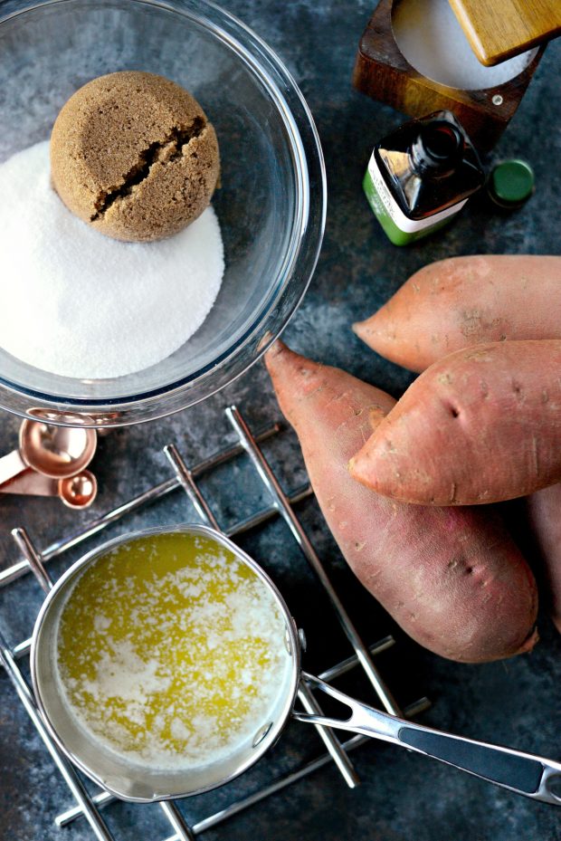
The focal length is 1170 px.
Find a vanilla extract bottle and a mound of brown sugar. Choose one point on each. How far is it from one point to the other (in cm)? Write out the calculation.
Vanilla extract bottle: pixel (422, 176), depth: about 54.1 cm
Mound of brown sugar: pixel (134, 157), depth: about 54.2 cm
Offset across the image: about 13.3 cm
Depth offset = 54.2 - 54.1 = 0.1 cm
Distance = sqrt(offset across the image^2 + depth offset^2) = sqrt(13.3^2 + 0.1^2) = 13.3 cm
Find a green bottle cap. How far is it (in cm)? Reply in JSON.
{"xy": [511, 183], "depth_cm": 60.9}
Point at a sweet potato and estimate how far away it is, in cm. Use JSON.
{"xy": [407, 540], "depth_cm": 54.9}
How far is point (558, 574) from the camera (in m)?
0.57
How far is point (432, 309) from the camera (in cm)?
56.3
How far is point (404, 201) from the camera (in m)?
0.56
